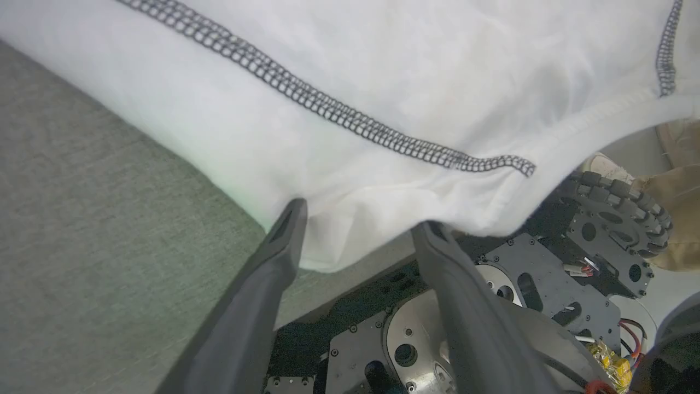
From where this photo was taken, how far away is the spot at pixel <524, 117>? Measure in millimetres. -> 133 millimetres
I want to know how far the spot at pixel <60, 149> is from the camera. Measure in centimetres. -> 8.6 centimetres
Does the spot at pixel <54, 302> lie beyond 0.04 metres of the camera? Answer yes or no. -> yes
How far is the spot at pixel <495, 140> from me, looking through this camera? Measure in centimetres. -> 13.3 centimetres
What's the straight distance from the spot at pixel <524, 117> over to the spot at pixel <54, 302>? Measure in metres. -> 0.210 metres
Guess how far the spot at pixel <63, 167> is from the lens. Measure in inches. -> 3.4 inches
